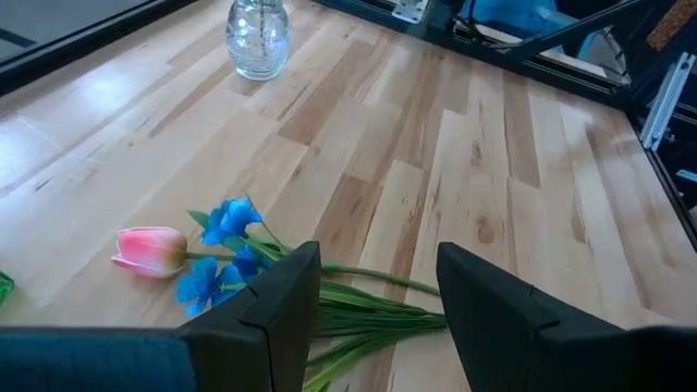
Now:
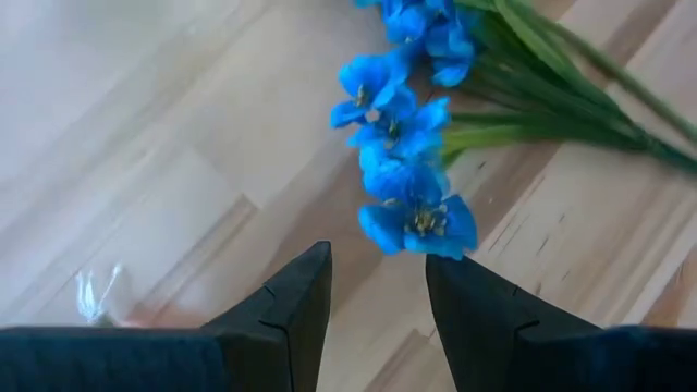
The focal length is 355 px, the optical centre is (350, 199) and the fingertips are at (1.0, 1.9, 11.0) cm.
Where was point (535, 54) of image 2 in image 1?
[348, 303]
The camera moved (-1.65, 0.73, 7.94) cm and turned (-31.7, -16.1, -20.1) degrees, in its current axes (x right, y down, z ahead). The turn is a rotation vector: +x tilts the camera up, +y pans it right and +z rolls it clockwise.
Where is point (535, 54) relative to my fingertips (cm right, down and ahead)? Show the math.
In image 1: (348, 303)
Lens distortion: small
Without the rotation = (348, 303) rotated by (31.7, 16.1, 20.1) degrees = (449, 116)
Disparity in x = 449 - 535 = -86 px
Pixels from centre = 449 - 350 = 99 px
Depth = (focal length · move right - pixels from centre · move ahead) / disparity = (355 · (-1.65) - 99 · 7.94) / (-86) = (-585.75 - 786.06) / (-86) = -1371.81 / (-86) = 16.0 cm
Right of the camera ≈ 8.5 cm
Down from the camera ≈ -6.6 cm
From the fingertips = (right, down, depth) - fingertips = (8.5, -6.6, 16.0) - (1.0, 1.9, 11.0) = (7.5, -8.5, 5.0) cm
Between the fingers? no
